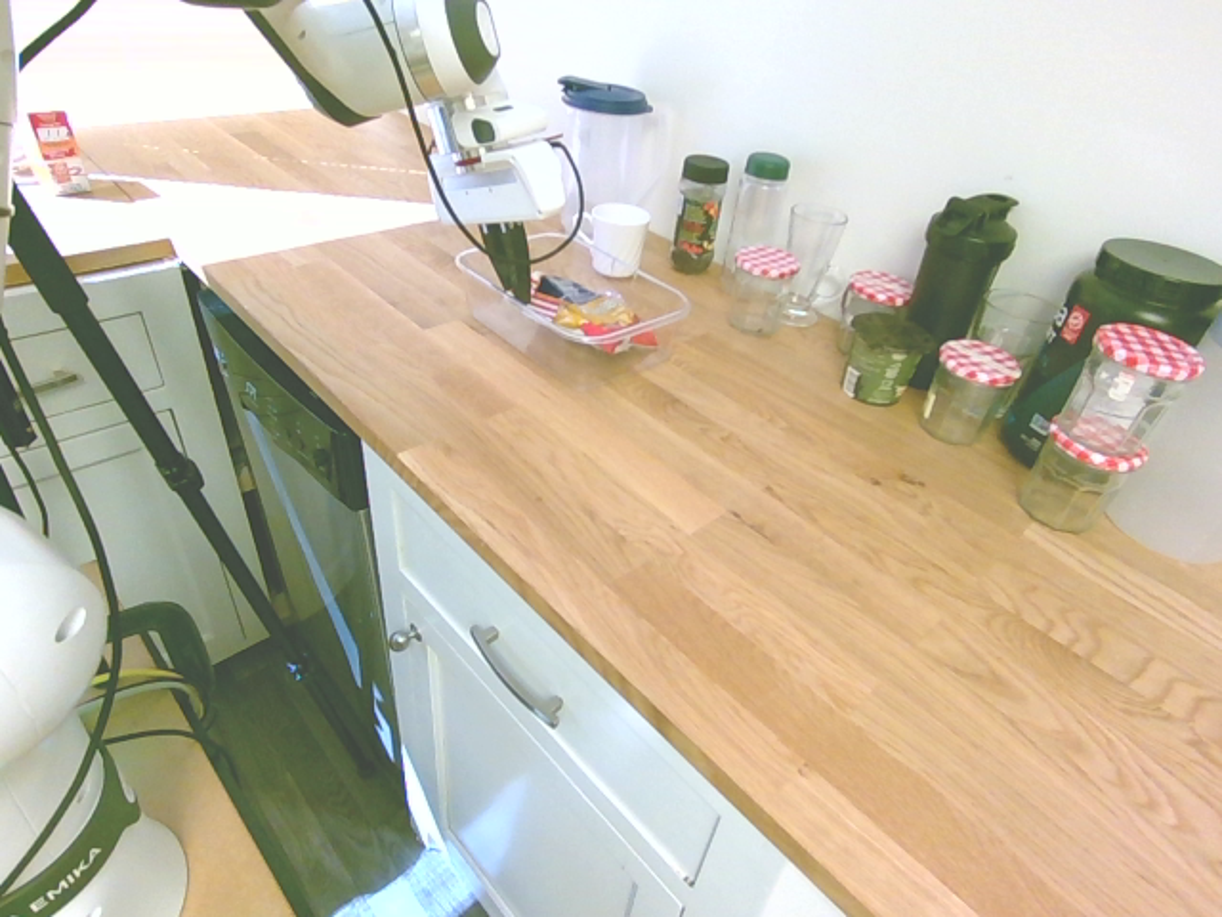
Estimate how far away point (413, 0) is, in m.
0.627
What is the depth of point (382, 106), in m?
0.683
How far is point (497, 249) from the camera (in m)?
0.843
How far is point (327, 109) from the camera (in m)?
0.674
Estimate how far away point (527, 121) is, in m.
0.731
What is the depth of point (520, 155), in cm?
72.7
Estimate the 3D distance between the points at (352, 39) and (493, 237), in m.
0.247
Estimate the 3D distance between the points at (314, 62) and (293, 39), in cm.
4.1
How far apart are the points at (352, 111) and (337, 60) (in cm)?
5.0
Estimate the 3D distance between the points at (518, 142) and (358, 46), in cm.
16.4
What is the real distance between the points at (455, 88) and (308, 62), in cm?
12.5
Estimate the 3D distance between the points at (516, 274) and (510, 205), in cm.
8.7
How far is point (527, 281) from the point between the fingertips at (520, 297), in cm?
2.2
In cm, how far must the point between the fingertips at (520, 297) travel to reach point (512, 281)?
2.6
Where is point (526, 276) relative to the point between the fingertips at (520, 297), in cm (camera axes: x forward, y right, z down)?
-1.6, 0.9, -2.1
